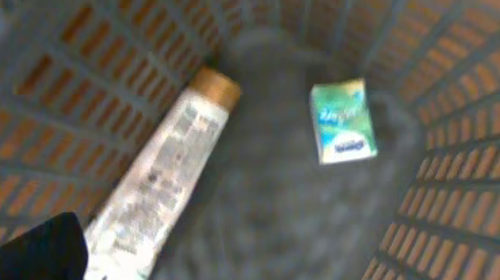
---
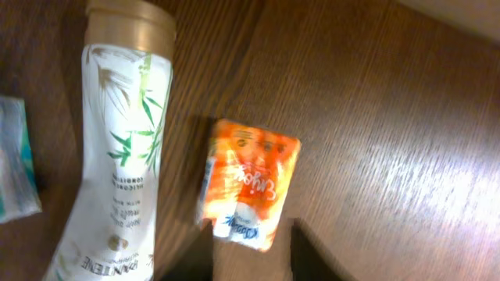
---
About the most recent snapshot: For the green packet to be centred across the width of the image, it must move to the right.
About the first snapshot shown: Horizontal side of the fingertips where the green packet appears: right
